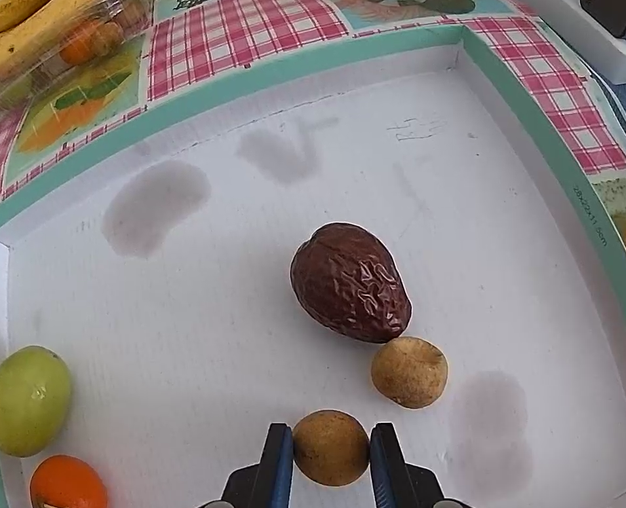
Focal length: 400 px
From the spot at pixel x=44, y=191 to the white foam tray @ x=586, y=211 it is twenty-five centimetres.
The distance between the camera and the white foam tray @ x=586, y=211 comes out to thirteen centimetres.
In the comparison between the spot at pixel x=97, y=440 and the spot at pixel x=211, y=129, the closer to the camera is the spot at pixel x=97, y=440.
